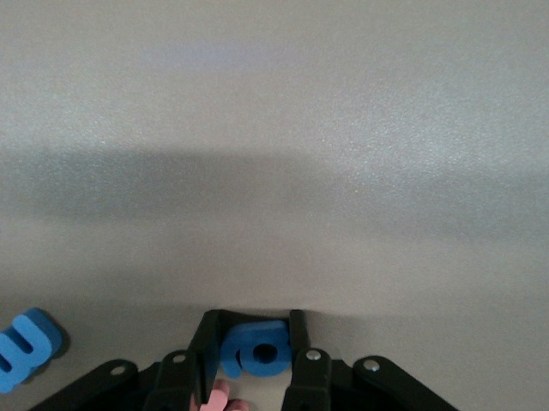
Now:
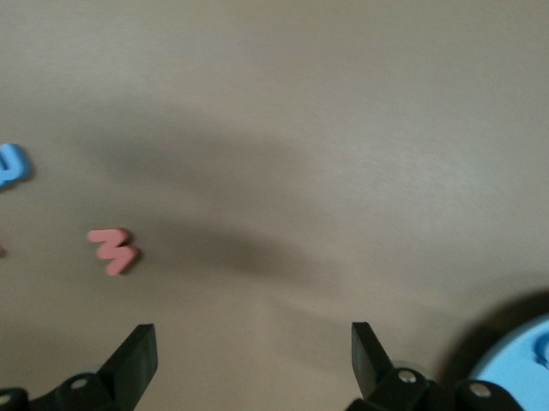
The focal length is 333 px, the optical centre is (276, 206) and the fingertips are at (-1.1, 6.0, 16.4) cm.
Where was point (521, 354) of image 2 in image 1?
out of view
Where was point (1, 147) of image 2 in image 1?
[15, 322]
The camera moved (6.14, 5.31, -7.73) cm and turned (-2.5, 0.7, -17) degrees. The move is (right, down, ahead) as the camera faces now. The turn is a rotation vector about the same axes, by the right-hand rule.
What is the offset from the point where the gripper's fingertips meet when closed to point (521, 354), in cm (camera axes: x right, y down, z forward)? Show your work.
Same point in image 1: out of view, so can't triangulate
Depth ~ 23.4 cm
Right of the camera ~ 17.4 cm
Down from the camera ~ 10.5 cm
From the fingertips = (right, down, depth) - fingertips = (17.4, 10.5, 23.4) - (-1.1, 6.0, 16.4) = (18.5, 4.5, 7.0) cm
Would closing now pinch that exact spot? no
